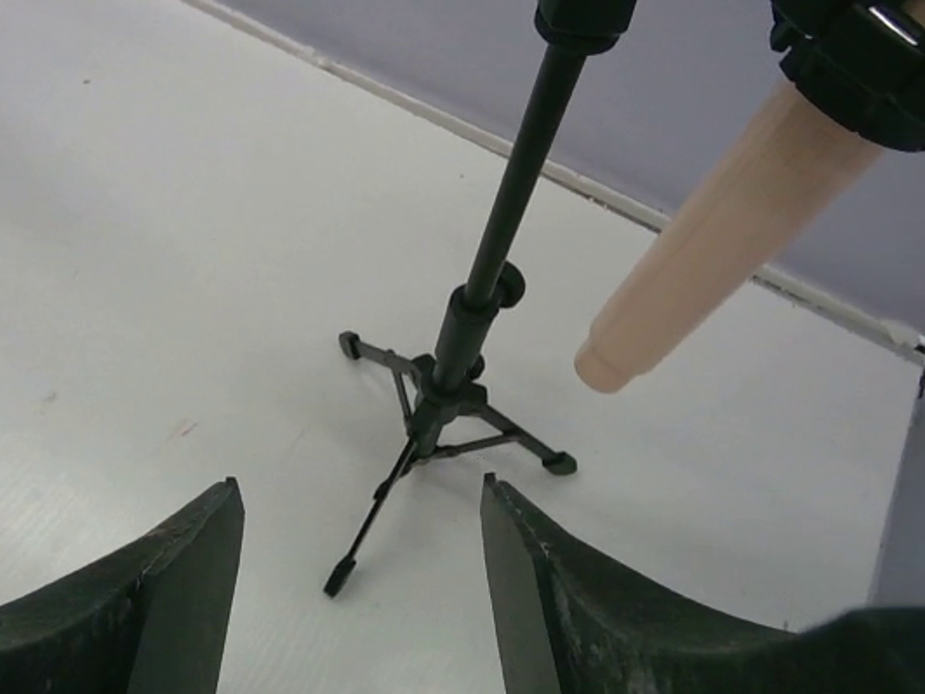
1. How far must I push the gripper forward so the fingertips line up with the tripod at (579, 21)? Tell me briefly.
Something like 3 inches.
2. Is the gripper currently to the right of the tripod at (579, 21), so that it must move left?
nope
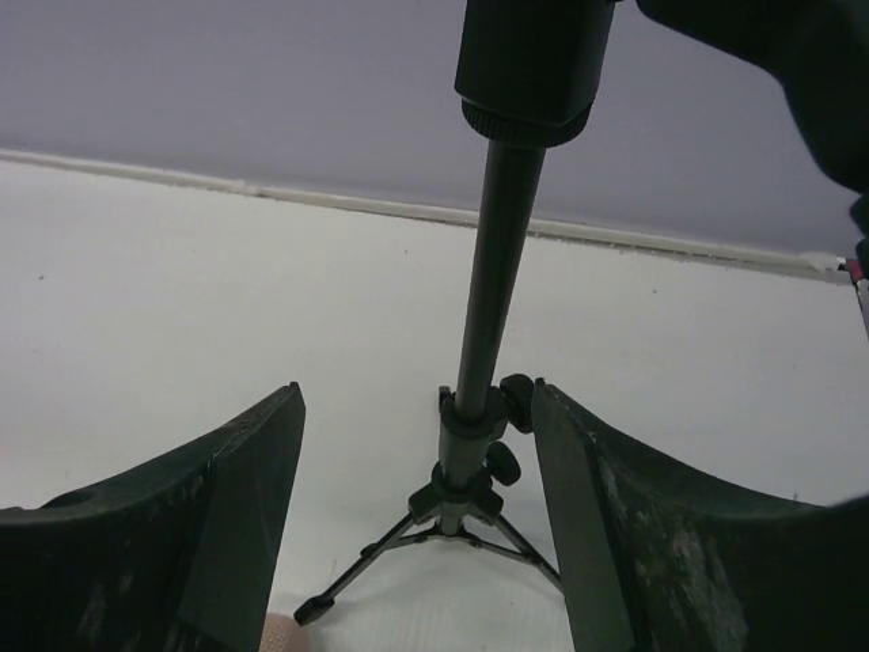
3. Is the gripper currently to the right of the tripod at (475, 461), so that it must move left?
nope
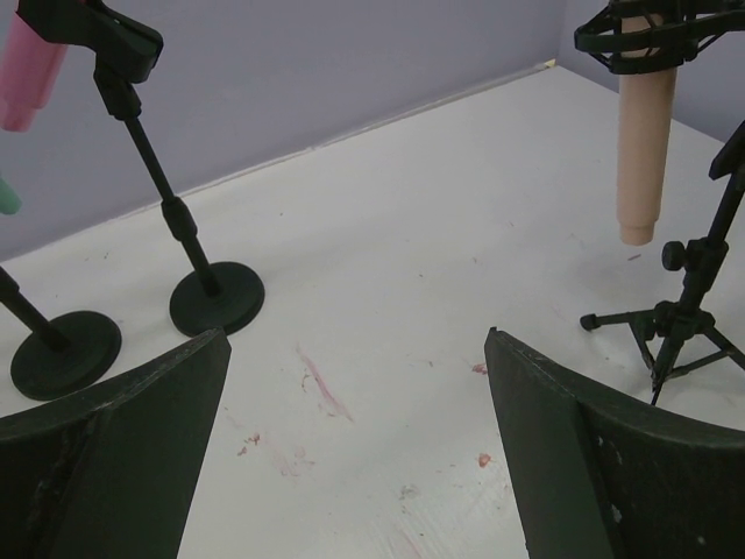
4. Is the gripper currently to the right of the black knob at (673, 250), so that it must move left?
nope
